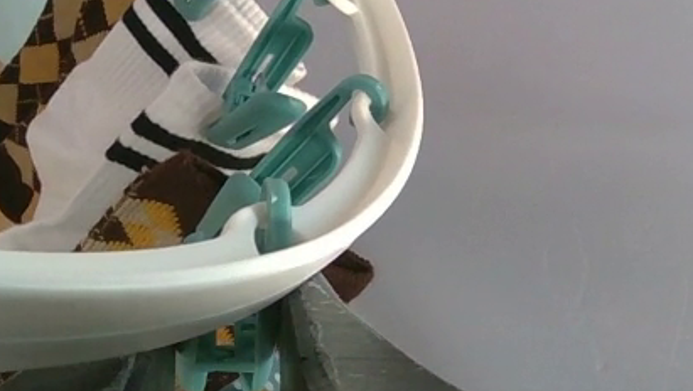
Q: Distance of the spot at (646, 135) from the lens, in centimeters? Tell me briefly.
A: The camera is separated from the spot at (646, 135) by 54.0 cm.
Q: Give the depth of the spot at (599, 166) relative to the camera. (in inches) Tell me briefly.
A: The spot at (599, 166) appears at a camera distance of 22.3 in.
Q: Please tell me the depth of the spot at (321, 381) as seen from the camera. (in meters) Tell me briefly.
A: Measured from the camera, the spot at (321, 381) is 0.084 m away.
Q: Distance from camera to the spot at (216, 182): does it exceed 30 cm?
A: nope
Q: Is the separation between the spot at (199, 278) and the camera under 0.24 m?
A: yep
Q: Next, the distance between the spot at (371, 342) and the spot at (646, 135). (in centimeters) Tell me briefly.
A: Going straight from the spot at (371, 342) to the spot at (646, 135) covers 49.2 cm.
